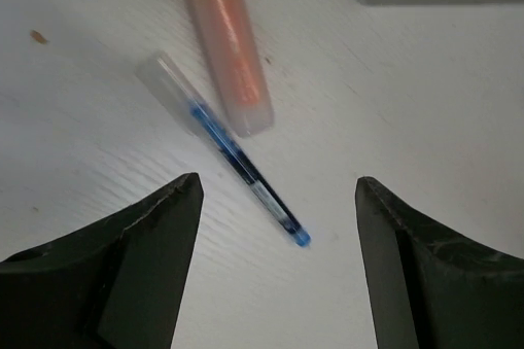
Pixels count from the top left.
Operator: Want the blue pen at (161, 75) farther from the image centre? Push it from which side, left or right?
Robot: right
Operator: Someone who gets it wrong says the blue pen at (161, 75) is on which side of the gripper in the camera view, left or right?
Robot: right
